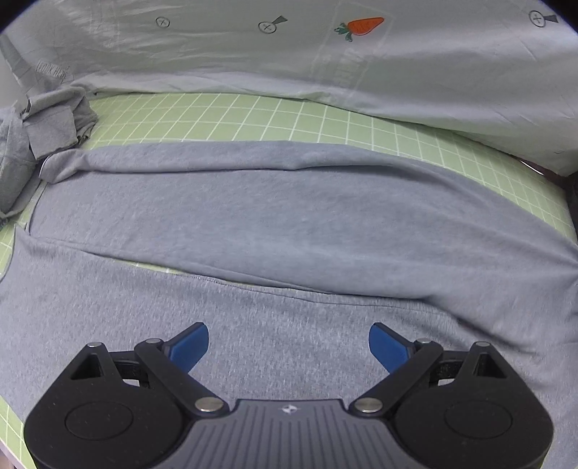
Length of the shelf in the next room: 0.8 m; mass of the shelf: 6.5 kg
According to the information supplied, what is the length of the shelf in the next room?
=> The length of the shelf in the next room is 0.8 m.
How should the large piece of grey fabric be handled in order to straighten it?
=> Grasp it gently by an edge and draw it outwards slowly, so that the cloth beneath it is not dragged along.
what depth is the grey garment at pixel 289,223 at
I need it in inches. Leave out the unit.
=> 10.2
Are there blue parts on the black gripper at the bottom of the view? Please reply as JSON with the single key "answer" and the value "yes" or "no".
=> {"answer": "yes"}
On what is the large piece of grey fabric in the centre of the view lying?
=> On a green checked cloth
